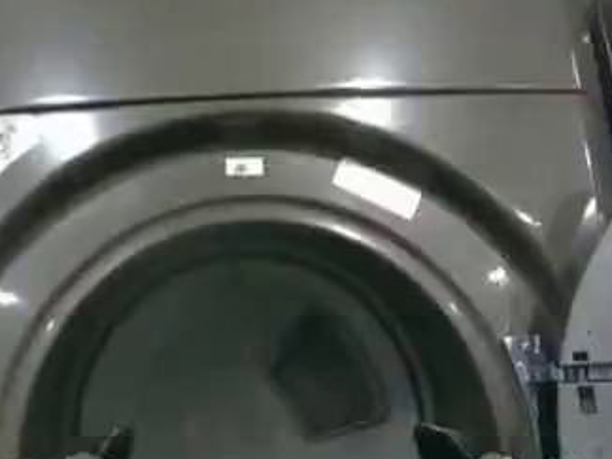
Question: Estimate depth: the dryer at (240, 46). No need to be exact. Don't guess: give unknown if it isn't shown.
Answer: Approx. 23 centimeters

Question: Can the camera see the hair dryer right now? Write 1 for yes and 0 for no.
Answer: 0

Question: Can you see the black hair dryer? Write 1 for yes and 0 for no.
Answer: 0

